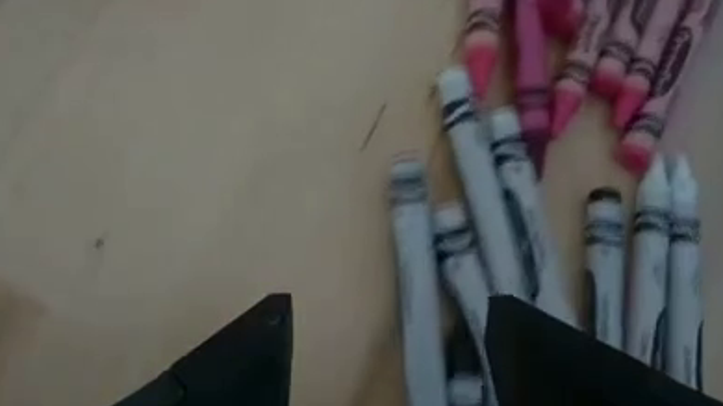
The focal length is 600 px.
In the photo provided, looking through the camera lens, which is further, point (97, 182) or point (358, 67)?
point (358, 67)

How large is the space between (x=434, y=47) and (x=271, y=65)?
4.5cm

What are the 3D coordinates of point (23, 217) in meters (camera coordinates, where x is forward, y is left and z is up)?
(0.127, 0.073, -0.003)

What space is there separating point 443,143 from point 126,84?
0.261 ft

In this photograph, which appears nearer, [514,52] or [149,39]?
[149,39]

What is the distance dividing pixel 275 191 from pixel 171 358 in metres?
0.04

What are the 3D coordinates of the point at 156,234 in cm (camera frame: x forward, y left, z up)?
(13.3, 4.6, -0.7)

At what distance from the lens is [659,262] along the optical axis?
155 millimetres

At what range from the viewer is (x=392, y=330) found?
0.14 meters

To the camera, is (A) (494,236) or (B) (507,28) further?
(B) (507,28)

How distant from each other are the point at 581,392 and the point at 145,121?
11.0 centimetres

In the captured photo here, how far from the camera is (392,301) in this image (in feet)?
0.47

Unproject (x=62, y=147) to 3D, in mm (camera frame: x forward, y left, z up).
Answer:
(133, 68, 13)

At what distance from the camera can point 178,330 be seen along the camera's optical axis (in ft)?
0.42

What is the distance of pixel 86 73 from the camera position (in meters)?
0.14

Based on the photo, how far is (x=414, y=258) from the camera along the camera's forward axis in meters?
0.14

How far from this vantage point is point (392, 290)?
14.3 cm

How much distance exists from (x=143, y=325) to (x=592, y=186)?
4.67 inches

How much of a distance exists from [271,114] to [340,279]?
44 mm

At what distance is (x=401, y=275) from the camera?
0.465 feet

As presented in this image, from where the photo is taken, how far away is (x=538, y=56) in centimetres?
16.3
